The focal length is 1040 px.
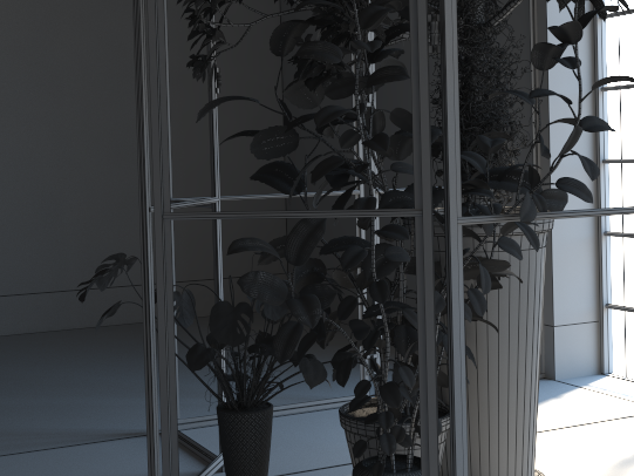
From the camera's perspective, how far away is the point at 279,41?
3.92m

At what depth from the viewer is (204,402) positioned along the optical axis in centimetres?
573

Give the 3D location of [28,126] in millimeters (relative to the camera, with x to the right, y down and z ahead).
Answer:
(-2286, -886, 8098)

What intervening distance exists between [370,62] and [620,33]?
2.54 meters

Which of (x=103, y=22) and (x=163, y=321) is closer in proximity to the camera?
(x=163, y=321)

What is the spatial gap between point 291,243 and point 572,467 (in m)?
2.05

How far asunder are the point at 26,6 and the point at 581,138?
446 centimetres

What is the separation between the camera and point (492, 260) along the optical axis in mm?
3288

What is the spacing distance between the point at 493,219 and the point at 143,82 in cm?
130

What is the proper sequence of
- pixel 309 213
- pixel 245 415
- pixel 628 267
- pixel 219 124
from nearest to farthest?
pixel 309 213 → pixel 245 415 → pixel 628 267 → pixel 219 124

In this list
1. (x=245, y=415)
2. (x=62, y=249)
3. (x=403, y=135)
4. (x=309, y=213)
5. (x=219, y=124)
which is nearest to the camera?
(x=309, y=213)

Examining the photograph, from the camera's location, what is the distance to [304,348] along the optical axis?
11.1 ft

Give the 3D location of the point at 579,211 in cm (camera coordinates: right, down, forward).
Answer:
(78, -8, 313)

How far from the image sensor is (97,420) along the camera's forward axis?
538 cm

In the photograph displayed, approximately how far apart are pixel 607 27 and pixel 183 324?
3295 millimetres

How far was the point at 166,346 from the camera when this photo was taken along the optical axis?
3.11 meters

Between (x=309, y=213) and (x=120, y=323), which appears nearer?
(x=309, y=213)

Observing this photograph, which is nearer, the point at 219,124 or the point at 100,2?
the point at 100,2

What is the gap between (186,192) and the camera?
28.7 feet

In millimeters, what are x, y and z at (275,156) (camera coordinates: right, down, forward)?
(-158, -312, 3967)

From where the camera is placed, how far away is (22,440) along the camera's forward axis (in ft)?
16.5

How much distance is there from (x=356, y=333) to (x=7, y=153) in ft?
18.0

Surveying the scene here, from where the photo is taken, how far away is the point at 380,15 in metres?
2.94
